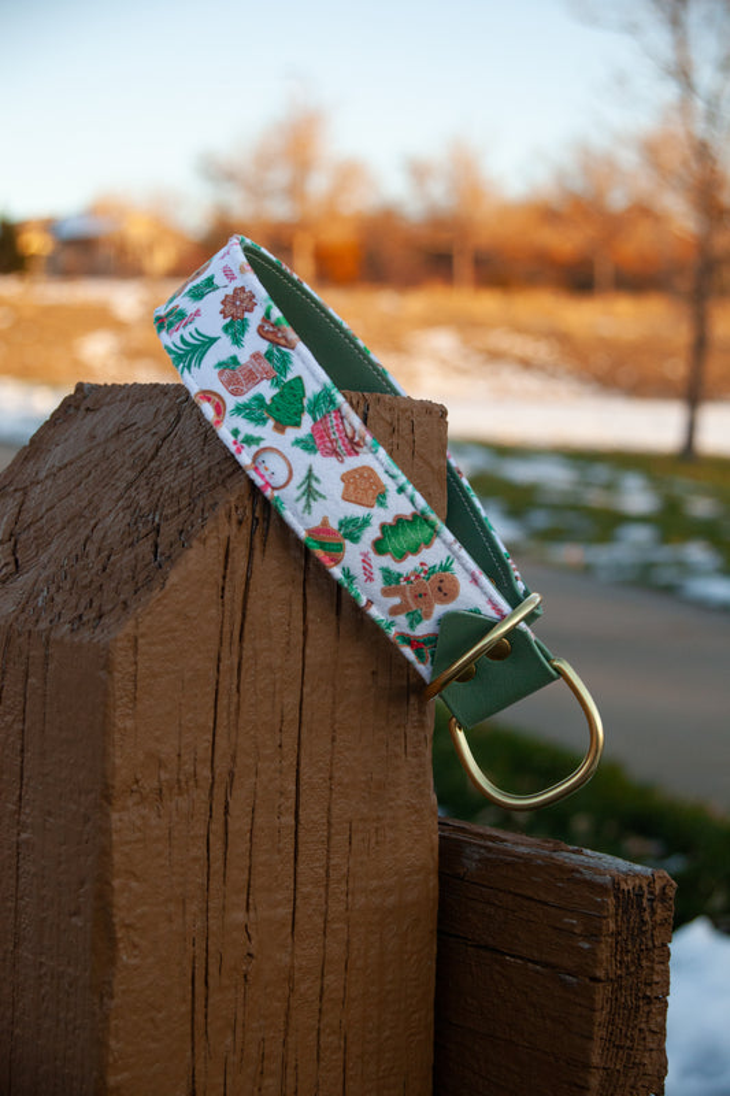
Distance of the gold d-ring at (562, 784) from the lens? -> approximately 540 millimeters
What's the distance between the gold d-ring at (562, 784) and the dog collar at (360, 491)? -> approximately 118 millimeters
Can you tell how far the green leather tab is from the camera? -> approximately 547 millimeters
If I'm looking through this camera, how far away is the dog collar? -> approximately 540 millimeters
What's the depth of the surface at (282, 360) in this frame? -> approximately 541 millimeters
